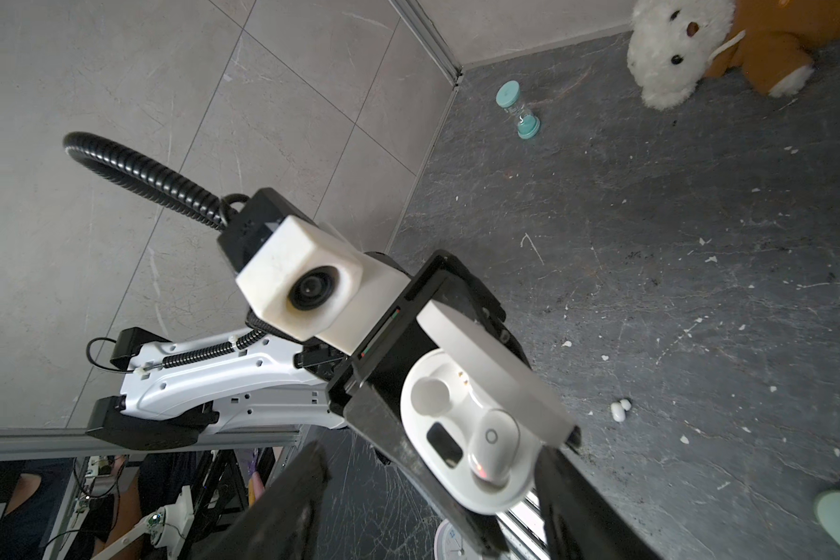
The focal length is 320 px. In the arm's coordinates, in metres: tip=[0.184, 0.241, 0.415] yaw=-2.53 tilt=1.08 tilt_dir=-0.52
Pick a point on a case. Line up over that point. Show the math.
Case: pixel (490, 497)
Going straight down, the gripper lands at: (470, 456)
Offset right in the picture ≈ 0.005 m
Offset up in the picture ≈ -0.012 m
Picture right, in the arm's axes = (cos(yaw), sin(yaw)) = (cos(-2.53), sin(-2.53)) = (-0.819, -0.574)
Picture up, in the arm's axes = (-sin(yaw), cos(yaw)) = (0.574, -0.819)
Move = offset right · picture right + offset up · picture up = 0.005 · (-0.819, -0.574) + (-0.012) · (0.574, -0.819) = (-0.011, 0.007) m
Target = tip + move = (0.184, 0.241) + (-0.011, 0.007) = (0.173, 0.248) m
Length of the move = √((-0.011)² + 0.007²) = 0.013 m
Lined up already (within 0.02 m)? 0.013 < 0.02, so yes
